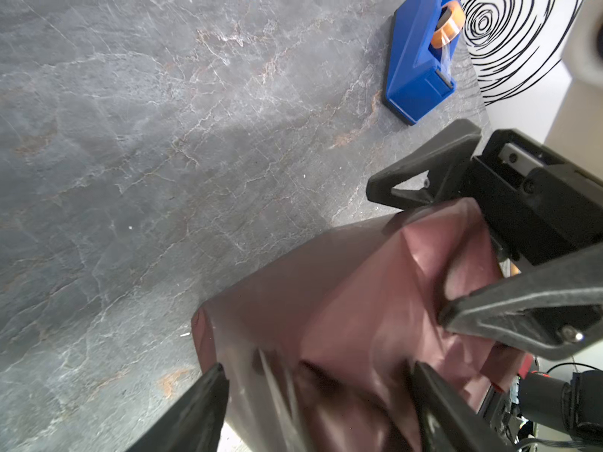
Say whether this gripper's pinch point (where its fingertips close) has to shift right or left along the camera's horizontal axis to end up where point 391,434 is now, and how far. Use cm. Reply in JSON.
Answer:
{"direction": "right", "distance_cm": 2.2}

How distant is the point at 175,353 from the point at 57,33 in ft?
0.64

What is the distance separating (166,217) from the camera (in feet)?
0.58

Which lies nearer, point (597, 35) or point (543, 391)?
point (597, 35)

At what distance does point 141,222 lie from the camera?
0.554ft

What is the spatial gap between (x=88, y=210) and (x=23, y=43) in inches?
3.63

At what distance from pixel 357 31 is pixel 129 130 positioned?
0.911 feet

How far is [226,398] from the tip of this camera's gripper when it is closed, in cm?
3.6

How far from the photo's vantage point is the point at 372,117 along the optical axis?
299mm

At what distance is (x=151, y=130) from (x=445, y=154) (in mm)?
192

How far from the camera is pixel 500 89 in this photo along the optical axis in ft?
1.66

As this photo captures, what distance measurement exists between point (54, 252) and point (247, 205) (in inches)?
4.39

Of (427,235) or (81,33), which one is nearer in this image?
(427,235)

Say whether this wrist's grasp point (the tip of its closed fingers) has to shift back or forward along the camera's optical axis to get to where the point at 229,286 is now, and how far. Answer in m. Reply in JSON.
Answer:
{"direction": "forward", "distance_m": 0.095}

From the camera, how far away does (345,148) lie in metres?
0.27

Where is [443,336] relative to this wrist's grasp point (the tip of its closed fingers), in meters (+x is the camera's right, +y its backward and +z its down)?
(0.053, -0.008, -0.008)

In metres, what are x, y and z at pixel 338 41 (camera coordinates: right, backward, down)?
(0.043, -0.287, -0.196)

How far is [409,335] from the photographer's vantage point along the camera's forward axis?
93 millimetres

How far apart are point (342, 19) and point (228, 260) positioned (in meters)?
0.29

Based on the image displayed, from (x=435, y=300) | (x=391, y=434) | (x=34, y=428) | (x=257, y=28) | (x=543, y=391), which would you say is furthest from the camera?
(x=543, y=391)

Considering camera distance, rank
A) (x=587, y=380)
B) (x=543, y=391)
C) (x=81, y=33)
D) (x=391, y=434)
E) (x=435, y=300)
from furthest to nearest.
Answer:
(x=543, y=391), (x=587, y=380), (x=81, y=33), (x=435, y=300), (x=391, y=434)

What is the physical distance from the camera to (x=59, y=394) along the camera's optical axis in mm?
140

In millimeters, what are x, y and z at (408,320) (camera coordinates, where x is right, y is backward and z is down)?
(41, -94, 34)

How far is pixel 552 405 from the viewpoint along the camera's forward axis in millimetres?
316

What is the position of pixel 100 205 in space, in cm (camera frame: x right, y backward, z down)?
(-11.9, -16.0, -1.1)

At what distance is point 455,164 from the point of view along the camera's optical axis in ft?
0.52

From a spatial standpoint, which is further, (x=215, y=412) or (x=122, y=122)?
(x=122, y=122)
